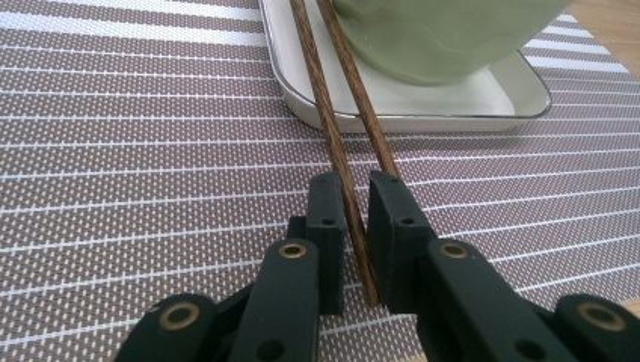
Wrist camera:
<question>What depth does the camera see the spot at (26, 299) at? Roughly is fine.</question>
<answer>approximately 9 cm</answer>
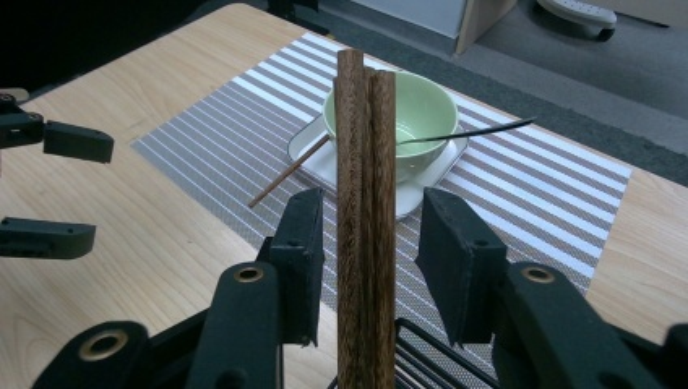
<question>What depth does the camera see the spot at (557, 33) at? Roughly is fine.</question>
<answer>approximately 160 cm</answer>
